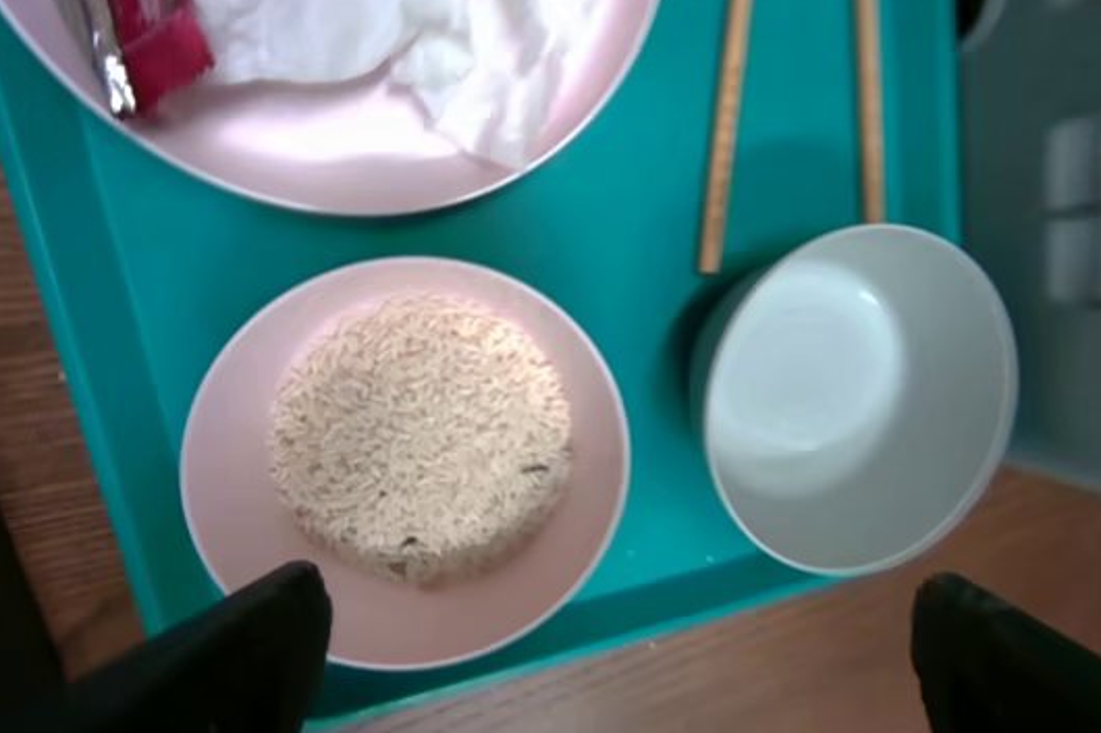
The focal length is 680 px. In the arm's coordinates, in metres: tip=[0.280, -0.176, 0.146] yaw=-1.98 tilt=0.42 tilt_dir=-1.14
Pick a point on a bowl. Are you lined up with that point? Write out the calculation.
Bowl: pixel (408, 628)
Where the gripper would land: (505, 402)
Offset right in the image ≈ -0.033 m
Offset up in the image ≈ -0.069 m
Image right, in the arm's axes = (cos(yaw), sin(yaw)) = (cos(-1.98), sin(-1.98)) = (-0.398, -0.917)
Image up, in the arm's axes = (-sin(yaw), cos(yaw)) = (0.917, -0.398)
Move = offset right * image right + offset up * image up = -0.033 * (-0.398, -0.917) + (-0.069) * (0.917, -0.398) = (-0.050, 0.058) m
New position = tip + move = (0.280, -0.176) + (-0.050, 0.058) = (0.230, -0.118) m
Length of the move = sqrt((-0.050)^2 + 0.058^2) = 0.077 m
Lined up (within 0.02 m)? 0.077 >= 0.02, so no
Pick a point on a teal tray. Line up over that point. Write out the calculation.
Teal tray: pixel (163, 256)
Where the gripper would land: (505, 402)
Offset right in the image ≈ -0.102 m
Offset up in the image ≈ 0.047 m
Image right, in the arm's axes = (cos(yaw), sin(yaw)) = (cos(-1.98), sin(-1.98)) = (-0.398, -0.917)
Image up, in the arm's axes = (-sin(yaw), cos(yaw)) = (0.917, -0.398)
Move = offset right * image right + offset up * image up = -0.102 * (-0.398, -0.917) + 0.047 * (0.917, -0.398) = (0.084, 0.075) m
New position = tip + move = (0.280, -0.176) + (0.084, 0.075) = (0.364, -0.101) m
Length of the move = sqrt(0.084^2 + 0.075^2) = 0.113 m
Lined up before moving (within 0.02 m)? 0.113 >= 0.02, so no
